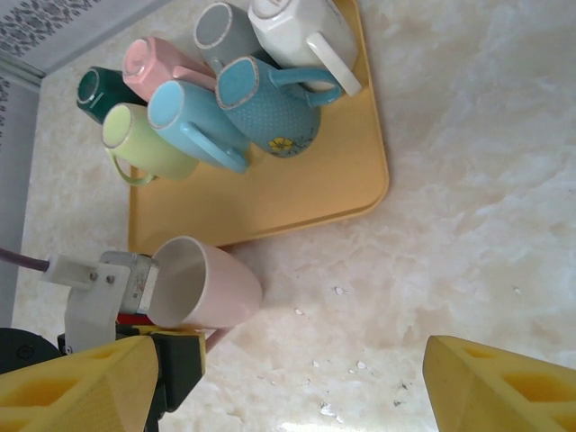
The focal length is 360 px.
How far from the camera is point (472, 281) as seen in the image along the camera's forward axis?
302mm

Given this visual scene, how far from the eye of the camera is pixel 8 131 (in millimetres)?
763

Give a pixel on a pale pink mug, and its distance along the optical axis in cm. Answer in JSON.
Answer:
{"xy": [205, 286], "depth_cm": 29.9}

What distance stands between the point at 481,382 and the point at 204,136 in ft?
1.184

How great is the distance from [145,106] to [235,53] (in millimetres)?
142

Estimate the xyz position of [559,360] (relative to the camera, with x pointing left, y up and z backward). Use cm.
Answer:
(-20.5, -10.6, -26.5)

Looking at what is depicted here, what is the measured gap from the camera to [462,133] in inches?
12.86

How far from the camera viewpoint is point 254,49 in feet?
1.236

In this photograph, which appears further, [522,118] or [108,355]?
[522,118]

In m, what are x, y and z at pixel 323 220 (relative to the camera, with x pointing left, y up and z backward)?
(-0.036, -0.001, -0.367)

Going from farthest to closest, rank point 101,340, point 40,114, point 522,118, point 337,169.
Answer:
point 40,114, point 337,169, point 522,118, point 101,340

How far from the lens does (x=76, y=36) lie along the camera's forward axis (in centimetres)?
70.8

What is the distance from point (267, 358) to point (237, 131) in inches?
10.33

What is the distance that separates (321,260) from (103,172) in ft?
1.425

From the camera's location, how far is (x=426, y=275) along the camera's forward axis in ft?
1.053

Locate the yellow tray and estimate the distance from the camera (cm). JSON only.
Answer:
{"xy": [297, 189], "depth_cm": 40.1}

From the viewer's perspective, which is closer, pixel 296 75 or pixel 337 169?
pixel 296 75

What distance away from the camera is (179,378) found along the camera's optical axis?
272 mm

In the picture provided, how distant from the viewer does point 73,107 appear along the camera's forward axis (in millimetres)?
686
